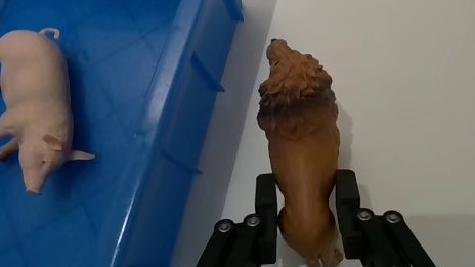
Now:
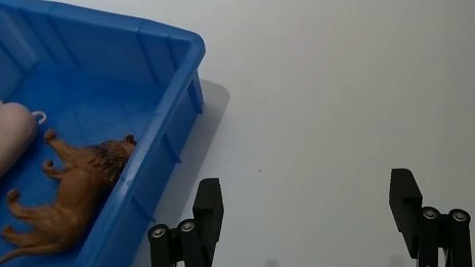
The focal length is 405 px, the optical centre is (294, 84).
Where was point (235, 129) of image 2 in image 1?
[290, 37]
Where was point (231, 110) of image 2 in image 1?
[281, 12]
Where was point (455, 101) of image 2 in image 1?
out of view
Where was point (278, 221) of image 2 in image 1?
[366, 157]
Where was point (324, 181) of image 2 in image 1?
[422, 97]
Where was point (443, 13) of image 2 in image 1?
out of view
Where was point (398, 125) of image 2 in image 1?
out of view
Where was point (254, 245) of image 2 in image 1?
hidden
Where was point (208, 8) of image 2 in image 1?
out of view
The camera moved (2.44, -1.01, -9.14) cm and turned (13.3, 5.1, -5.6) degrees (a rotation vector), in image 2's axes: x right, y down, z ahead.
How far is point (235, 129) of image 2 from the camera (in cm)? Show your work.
Match in image 1: (290, 37)
Lens distortion: small
Without the rotation = (290, 37) rotated by (-13.3, -5.1, 5.6) degrees = (254, 129)
Disparity in x = 254 - 235 = 19 px
Pixels from centre = 254 - 294 = -40 px
Depth = (focal length * move right - pixels from centre * move ahead) / disparity = (405 * 2.44 - (-40) * (-9.14)) / 19 = (988.2 - 365.6) / 19 = 622.6 / 19 = 32.8 cm
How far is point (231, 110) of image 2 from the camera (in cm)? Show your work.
Match in image 1: (281, 12)
Lens distortion: small
Without the rotation = (281, 12) rotated by (-13.3, -5.1, 5.6) degrees = (248, 104)
Disparity in x = 248 - 231 = 17 px
Pixels from centre = 248 - 294 = -46 px
Depth = (focal length * move right - pixels from centre * move ahead) / disparity = (405 * 2.44 - (-46) * (-9.14)) / 17 = (988.2 - 420.44) / 17 = 567.76 / 17 = 33.4 cm
